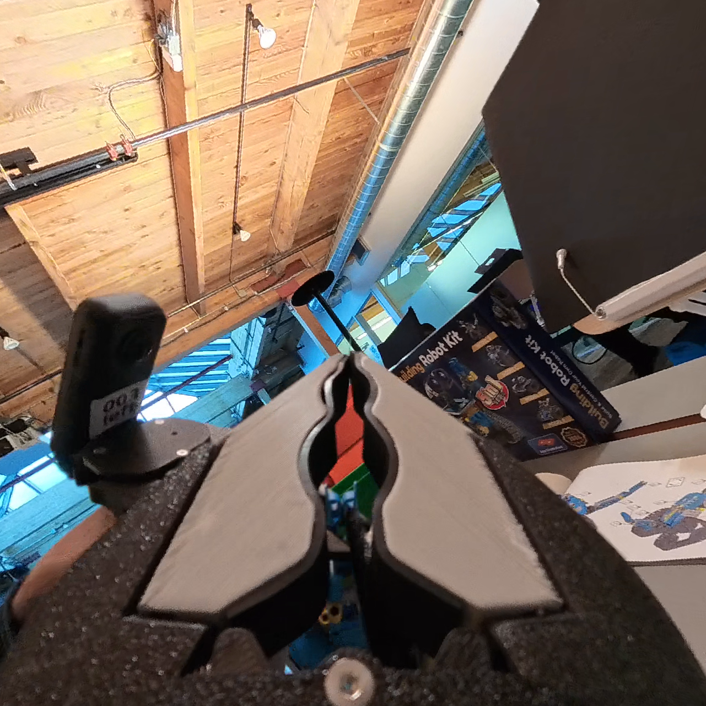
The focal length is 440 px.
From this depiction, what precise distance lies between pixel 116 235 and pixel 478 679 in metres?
4.685

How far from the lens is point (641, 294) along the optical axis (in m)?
0.360

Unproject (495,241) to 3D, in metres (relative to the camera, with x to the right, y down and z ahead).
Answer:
(1.559, -1.162, 4.993)

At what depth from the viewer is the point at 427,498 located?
0.079m

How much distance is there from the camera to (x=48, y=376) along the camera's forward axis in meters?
4.819

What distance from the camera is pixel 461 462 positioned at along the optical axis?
87mm

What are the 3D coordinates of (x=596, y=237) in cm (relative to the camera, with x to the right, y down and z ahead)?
(22.4, -10.1, 42.0)

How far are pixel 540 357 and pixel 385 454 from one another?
1.549 ft

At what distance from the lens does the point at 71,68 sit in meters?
2.758

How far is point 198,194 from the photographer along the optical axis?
3.900m

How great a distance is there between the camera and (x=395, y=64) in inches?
186.55

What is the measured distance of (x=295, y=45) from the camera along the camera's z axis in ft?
12.166

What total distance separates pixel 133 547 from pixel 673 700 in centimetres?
7.8

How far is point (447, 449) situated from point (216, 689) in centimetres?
6.0

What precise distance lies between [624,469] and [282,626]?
418mm

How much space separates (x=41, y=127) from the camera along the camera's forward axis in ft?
9.522

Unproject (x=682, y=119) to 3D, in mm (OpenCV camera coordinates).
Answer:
(232, -160, 331)
